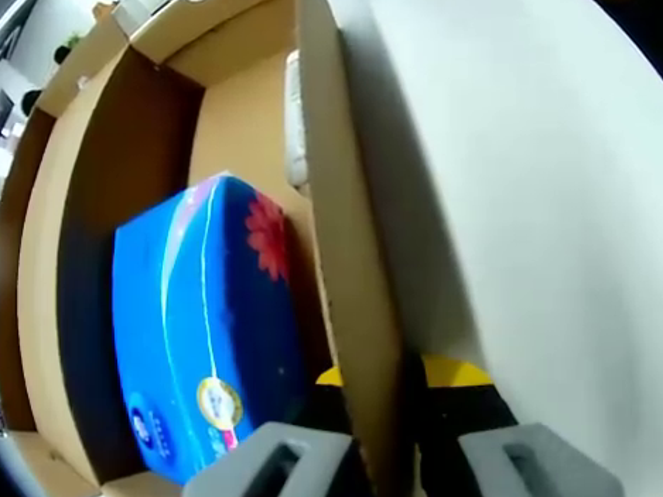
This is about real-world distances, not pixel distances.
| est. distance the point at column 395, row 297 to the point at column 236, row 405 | 85mm |
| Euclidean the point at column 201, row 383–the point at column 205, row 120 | 205mm |
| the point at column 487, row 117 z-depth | 136mm |
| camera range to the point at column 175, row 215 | 117mm |
